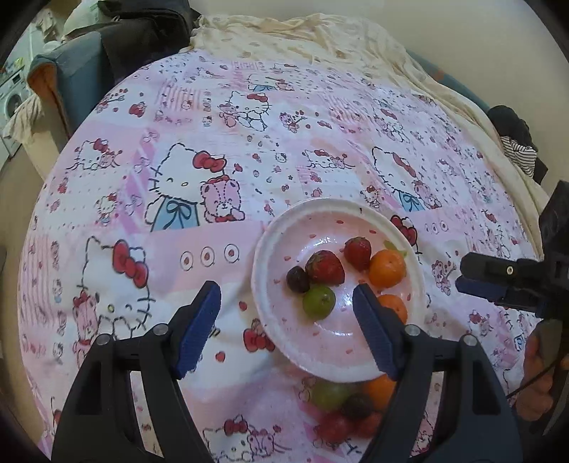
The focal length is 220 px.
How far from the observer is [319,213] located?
0.248 meters

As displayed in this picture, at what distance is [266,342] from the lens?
165 mm

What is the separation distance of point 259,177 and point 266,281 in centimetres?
12.8

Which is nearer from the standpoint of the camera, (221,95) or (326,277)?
(326,277)

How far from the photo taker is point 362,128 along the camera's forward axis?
0.382m

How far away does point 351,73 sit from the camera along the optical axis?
653 mm

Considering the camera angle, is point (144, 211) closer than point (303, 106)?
Yes

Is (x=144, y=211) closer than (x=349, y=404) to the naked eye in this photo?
No

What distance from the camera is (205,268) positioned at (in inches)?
7.53

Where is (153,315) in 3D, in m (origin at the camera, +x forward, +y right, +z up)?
(0.161, -0.120, -0.079)

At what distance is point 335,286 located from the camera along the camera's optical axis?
8.77 inches

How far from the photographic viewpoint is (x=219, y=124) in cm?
29.7

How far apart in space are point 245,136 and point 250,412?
1.094ft

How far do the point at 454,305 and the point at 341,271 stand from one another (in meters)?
0.189

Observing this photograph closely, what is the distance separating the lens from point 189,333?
7.2 cm

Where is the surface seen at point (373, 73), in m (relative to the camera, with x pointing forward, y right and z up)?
(0.770, 0.407, 0.720)

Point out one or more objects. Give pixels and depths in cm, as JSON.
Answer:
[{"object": "dark grape", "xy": [298, 280], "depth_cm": 20.2}, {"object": "green grape", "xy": [319, 301], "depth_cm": 18.6}]

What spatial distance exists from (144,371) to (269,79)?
1.825ft
